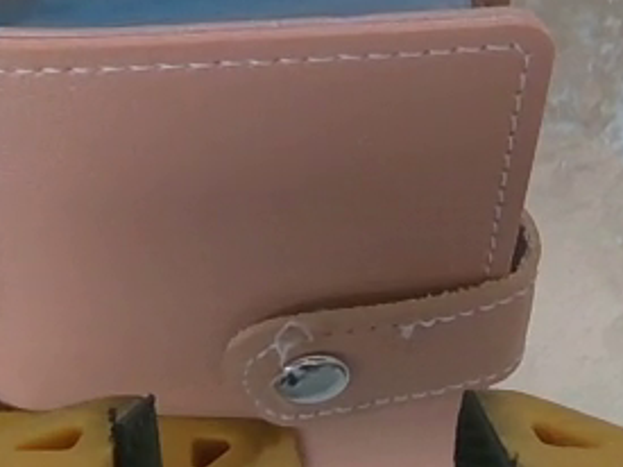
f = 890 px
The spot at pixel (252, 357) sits 12.1 cm from the camera.
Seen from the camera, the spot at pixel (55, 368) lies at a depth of 12.4 cm.
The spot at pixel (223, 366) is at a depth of 12.4 cm.
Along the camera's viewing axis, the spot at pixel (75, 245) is 10.8 cm out.
